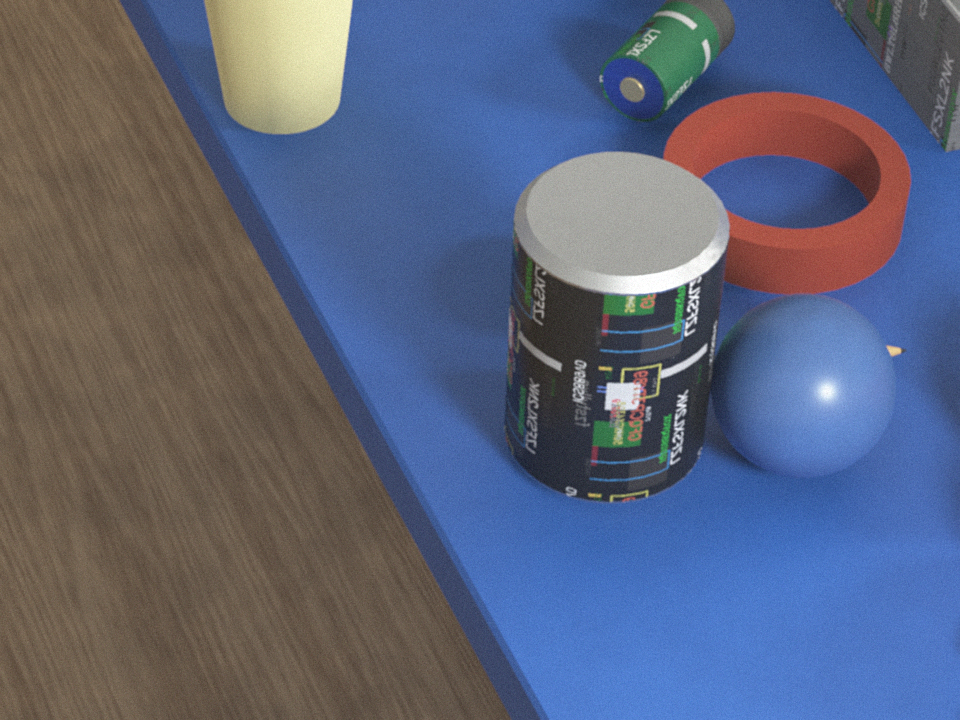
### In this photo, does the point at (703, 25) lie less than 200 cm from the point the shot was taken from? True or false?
true

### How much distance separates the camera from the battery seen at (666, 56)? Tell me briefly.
Roughly 105.9 cm from the viewpoint.

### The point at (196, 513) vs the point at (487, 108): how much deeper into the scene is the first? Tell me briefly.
Roughly 74.4 cm.

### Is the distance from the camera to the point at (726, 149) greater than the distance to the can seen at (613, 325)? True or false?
true

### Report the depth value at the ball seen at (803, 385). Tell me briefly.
Somewhere near 87.9 cm.

